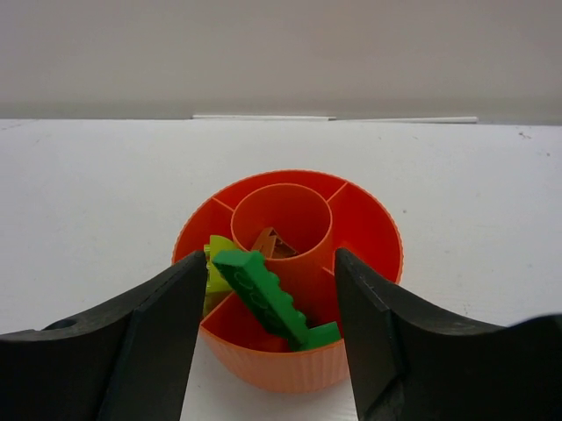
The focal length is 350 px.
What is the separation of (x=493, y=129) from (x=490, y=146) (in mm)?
41

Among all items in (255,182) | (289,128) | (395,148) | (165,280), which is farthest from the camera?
(289,128)

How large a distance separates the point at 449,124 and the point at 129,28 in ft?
1.528

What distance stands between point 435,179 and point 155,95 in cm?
44.4

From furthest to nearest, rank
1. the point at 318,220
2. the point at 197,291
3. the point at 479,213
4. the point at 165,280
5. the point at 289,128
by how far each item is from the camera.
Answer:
the point at 289,128 → the point at 479,213 → the point at 318,220 → the point at 197,291 → the point at 165,280

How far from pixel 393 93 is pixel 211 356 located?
1.381 feet

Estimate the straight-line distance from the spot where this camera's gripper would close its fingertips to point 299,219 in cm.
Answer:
9.8

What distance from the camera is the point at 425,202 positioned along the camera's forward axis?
37.0 centimetres

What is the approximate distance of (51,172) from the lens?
0.472m

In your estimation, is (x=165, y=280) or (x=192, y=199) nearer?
(x=165, y=280)

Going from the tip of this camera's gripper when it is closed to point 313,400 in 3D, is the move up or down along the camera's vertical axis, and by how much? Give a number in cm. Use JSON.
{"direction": "down", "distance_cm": 11.5}

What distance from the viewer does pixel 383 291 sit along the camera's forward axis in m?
0.094

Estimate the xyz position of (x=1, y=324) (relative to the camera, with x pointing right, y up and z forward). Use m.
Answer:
(-0.257, -0.102, 0.313)

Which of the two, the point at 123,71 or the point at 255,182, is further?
the point at 123,71

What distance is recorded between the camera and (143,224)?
0.385m

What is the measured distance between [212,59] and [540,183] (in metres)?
0.449

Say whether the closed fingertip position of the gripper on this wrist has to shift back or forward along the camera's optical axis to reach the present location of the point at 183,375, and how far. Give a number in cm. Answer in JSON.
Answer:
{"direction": "back", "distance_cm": 3.6}

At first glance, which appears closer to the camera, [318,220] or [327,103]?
[318,220]

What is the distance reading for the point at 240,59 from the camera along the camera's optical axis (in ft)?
1.628

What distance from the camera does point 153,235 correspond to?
1.219 ft

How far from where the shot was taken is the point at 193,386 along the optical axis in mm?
260

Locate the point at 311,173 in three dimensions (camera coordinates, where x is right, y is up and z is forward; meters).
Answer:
(0.023, 0.031, 0.275)

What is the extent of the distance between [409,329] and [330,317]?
16.5 cm

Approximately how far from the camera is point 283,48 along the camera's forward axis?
18.73 inches

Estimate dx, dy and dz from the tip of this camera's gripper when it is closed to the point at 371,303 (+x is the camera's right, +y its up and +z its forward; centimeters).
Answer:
(2.8, -0.4, -6.2)

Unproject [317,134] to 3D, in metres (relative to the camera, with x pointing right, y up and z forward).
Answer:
(0.047, 0.107, 0.474)

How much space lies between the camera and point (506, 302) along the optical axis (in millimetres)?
285
